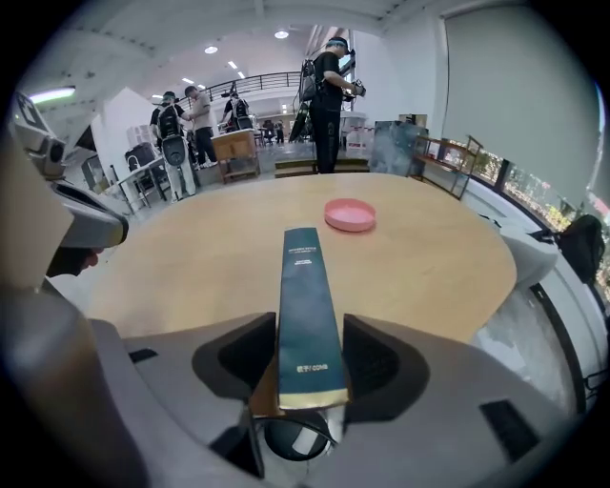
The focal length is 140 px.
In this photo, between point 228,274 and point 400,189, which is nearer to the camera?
point 228,274

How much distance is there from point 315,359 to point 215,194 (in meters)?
0.464

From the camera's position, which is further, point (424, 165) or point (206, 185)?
point (206, 185)

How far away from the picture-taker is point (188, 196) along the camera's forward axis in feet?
6.130

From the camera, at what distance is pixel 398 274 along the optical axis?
0.143 metres

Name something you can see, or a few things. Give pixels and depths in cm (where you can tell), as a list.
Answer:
- pink dish (350,214): 22.6 cm
- round black bin (291,441)
- long dark blue-green box (307,296): 11.5 cm

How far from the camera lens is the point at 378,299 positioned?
0.407 ft

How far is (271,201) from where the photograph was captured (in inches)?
11.75

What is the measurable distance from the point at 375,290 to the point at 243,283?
0.137 meters

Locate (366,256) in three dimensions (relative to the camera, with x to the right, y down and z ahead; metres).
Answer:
(0.070, 0.015, 0.167)

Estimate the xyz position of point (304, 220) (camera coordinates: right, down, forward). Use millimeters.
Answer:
(-7, -38, 233)

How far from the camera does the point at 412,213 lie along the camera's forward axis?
245 millimetres

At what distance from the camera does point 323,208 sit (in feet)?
0.861

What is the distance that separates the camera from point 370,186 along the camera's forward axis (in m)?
0.355

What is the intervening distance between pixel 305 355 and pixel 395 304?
0.094 m

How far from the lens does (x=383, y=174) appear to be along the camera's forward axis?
452 millimetres

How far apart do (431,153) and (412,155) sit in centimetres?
32.0

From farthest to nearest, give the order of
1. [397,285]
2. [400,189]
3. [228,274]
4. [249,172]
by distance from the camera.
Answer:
[249,172] → [400,189] → [228,274] → [397,285]
